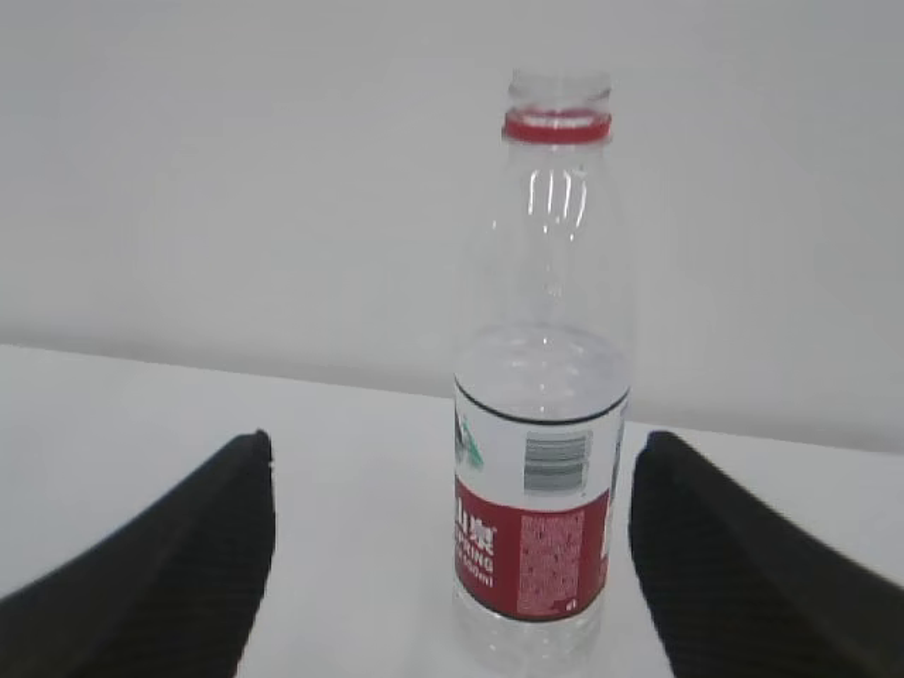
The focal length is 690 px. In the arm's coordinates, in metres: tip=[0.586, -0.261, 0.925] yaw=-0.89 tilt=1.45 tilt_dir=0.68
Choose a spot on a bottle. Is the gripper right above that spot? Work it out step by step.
Bottle: pixel (544, 295)
Where the gripper would land: below the picture
Offset right in the picture ≈ 0.032 m
Offset up in the picture ≈ 0.096 m
Picture right, in the arm's axes = (cos(yaw), sin(yaw)) = (cos(-0.89), sin(-0.89)) = (0.629, -0.777)
Picture up, in the arm's axes = (-sin(yaw), cos(yaw)) = (0.777, 0.629)
Move = offset right * picture right + offset up * picture up = 0.032 * (0.629, -0.777) + 0.096 * (0.777, 0.629) = (0.095, 0.036) m
Goal = tip + move = (0.586, -0.261) + (0.095, 0.036) = (0.681, -0.225) m
Distance to move = sqrt(0.095^2 + 0.036^2) = 0.102 m
Lined up (within 0.02 m)? 0.102 >= 0.02, so no
